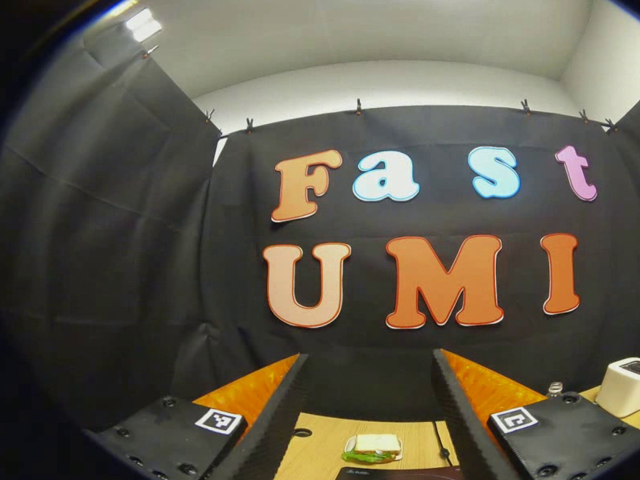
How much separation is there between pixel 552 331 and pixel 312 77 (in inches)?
93.91

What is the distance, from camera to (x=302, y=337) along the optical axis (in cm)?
75.7

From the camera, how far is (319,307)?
2.528ft

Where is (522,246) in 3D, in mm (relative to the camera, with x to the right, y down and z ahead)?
(600, 25, 594)

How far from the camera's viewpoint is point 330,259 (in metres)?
0.81

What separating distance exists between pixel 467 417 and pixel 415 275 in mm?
661

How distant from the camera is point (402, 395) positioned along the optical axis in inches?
23.51

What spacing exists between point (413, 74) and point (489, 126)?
124.5cm

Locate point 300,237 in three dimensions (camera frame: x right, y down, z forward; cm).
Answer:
(-6.7, -1.1, 87.8)

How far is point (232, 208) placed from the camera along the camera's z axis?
1.03 meters

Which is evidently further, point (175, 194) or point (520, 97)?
point (520, 97)

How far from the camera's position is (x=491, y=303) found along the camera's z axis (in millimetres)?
587

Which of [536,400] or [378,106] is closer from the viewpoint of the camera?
[536,400]

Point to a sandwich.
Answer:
(372, 448)

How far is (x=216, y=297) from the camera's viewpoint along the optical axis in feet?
3.02

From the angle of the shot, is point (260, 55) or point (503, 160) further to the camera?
point (260, 55)

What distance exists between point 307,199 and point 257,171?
33.1cm

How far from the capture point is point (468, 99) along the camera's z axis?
4.321 ft
